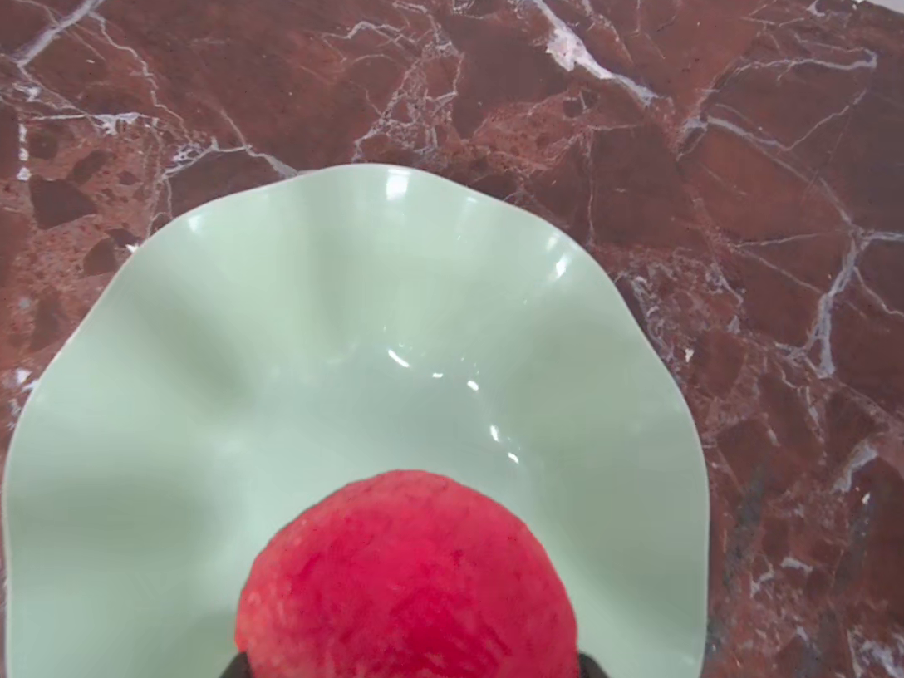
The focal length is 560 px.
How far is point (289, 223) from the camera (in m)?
0.204
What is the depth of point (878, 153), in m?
0.311
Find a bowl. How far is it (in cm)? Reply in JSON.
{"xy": [351, 325], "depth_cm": 23.5}
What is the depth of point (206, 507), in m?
0.222
